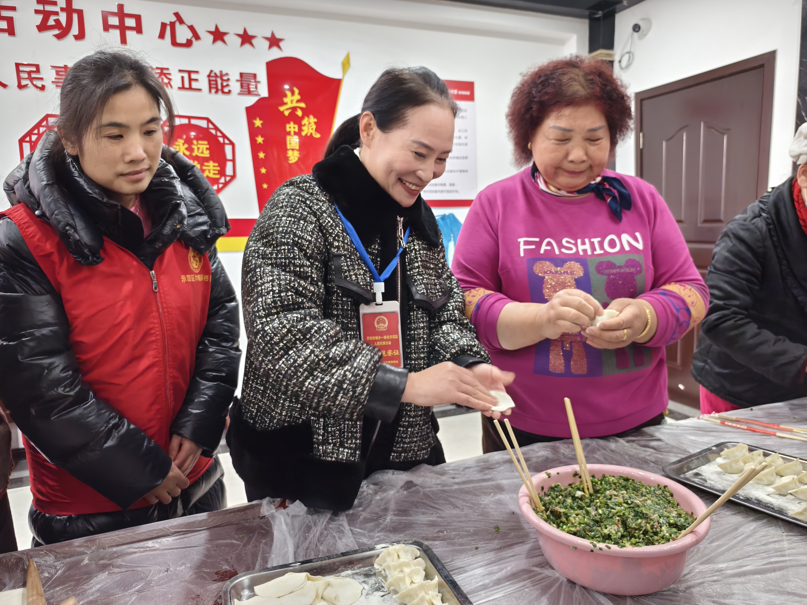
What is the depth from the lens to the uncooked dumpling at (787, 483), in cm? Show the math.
Edges: (773, 490), (797, 476)
Real size across the view ≈ 5.6 cm
Size in pixels = sqrt((797 - 773)^2 + (490 - 476)^2) = 28 px
Focal length ≈ 550 px
Distance from the camera = focal length * real size / size in pixels = 550 * 5.6 / 28 = 110.0 cm
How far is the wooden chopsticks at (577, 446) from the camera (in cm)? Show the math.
Edges: (566, 397), (589, 494)
Real size across the view ≈ 18.8 cm
Size in pixels = sqrt((589 - 566)^2 + (494 - 397)^2) = 100 px
Distance from the camera = focal length * real size / size in pixels = 550 * 18.8 / 100 = 103.4 cm
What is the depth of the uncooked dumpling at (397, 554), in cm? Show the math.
Edges: (374, 562), (419, 552)
Real size across the view ≈ 7.8 cm
Size in pixels = sqrt((419 - 374)^2 + (562 - 552)^2) = 46 px
Distance from the camera = focal length * real size / size in pixels = 550 * 7.8 / 46 = 93.3 cm
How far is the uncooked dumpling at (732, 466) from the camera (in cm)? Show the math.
Edges: (718, 467), (743, 462)
Real size across the view ≈ 5.6 cm
Size in pixels = sqrt((743 - 718)^2 + (467 - 462)^2) = 25 px
Distance from the camera = focal length * real size / size in pixels = 550 * 5.6 / 25 = 123.2 cm
